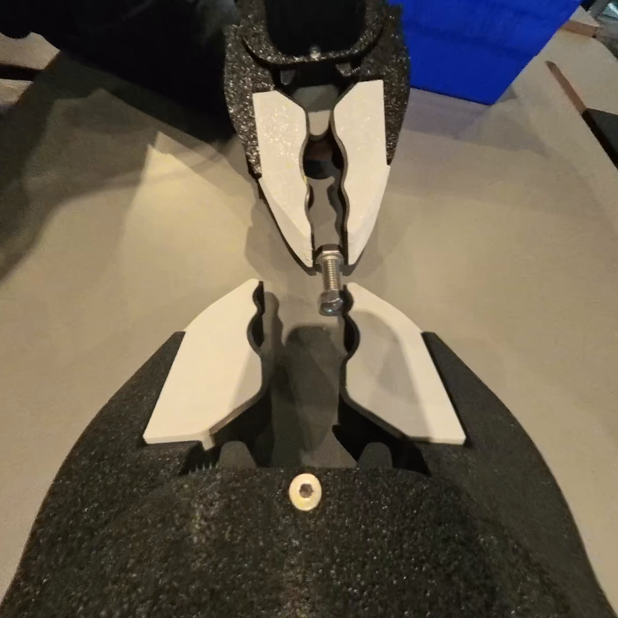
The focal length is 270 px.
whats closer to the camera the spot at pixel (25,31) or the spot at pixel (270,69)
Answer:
The spot at pixel (270,69).
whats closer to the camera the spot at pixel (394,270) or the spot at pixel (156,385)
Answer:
The spot at pixel (156,385).
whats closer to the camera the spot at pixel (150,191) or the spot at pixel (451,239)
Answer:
The spot at pixel (150,191).
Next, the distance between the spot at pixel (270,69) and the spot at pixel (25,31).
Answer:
22.7 centimeters.
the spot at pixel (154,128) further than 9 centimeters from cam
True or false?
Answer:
True.
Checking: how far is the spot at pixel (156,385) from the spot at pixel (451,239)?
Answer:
22.8 centimeters.
